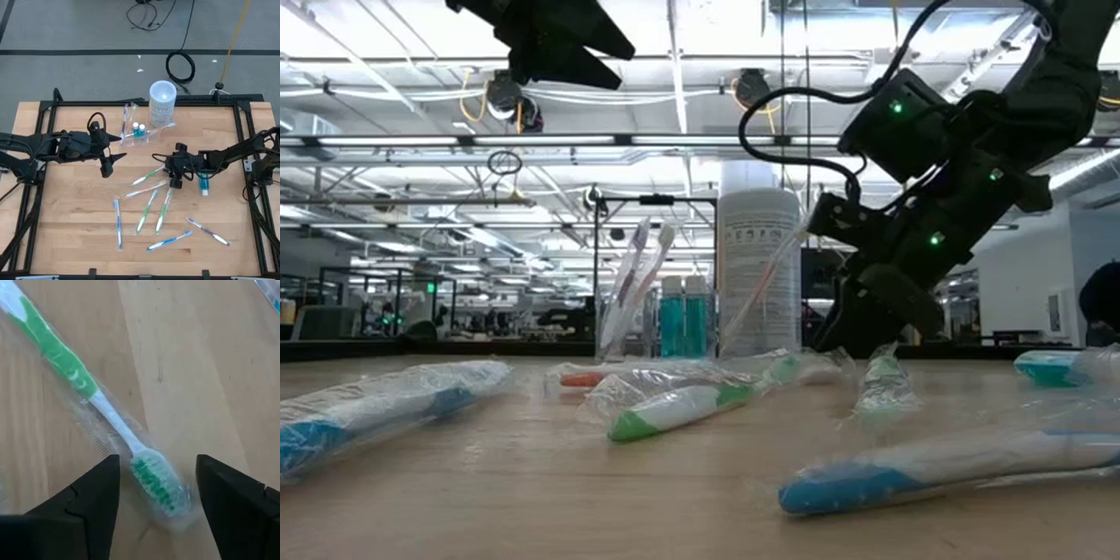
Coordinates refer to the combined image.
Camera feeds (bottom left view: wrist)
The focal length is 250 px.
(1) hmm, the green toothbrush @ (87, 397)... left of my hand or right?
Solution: Left
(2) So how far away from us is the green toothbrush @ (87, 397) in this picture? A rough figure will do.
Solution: Around 12 centimetres
